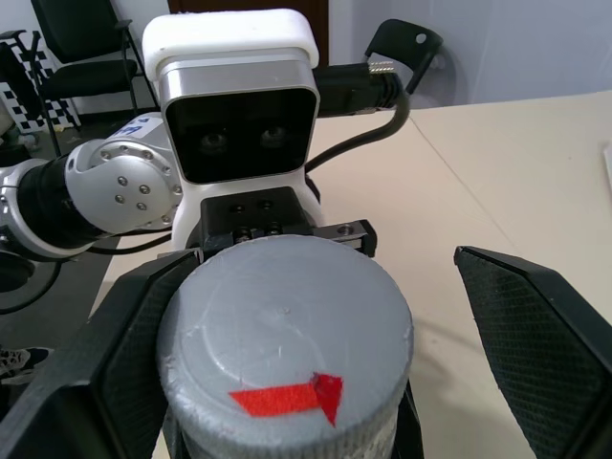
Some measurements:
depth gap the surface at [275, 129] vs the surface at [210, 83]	0.02 m
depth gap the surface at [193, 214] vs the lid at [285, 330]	0.07 m
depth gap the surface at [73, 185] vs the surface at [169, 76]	0.11 m
